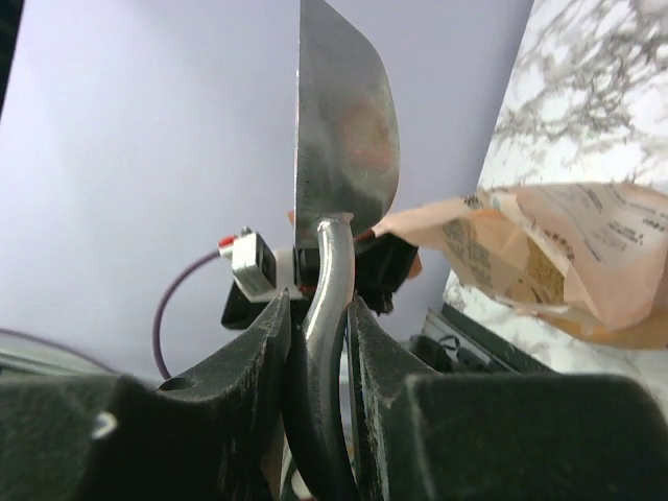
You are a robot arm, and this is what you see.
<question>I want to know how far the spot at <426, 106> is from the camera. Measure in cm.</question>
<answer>About 83.2 centimetres.</answer>
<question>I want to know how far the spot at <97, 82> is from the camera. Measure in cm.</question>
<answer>About 75.0 centimetres.</answer>
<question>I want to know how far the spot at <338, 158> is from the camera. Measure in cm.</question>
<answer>About 14.1 centimetres.</answer>
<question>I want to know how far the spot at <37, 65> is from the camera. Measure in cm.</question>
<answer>About 73.9 centimetres.</answer>
